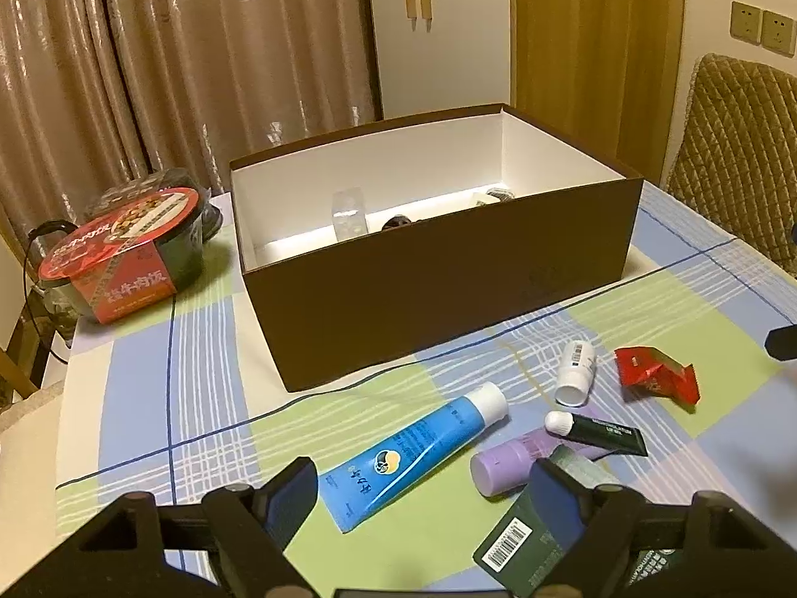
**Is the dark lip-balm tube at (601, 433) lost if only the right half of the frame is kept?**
no

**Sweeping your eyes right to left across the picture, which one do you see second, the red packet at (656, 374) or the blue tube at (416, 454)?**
the blue tube

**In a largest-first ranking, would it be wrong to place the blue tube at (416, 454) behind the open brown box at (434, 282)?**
no

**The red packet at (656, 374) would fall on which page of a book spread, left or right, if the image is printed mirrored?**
left

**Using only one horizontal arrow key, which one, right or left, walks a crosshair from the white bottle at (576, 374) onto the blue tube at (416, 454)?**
left

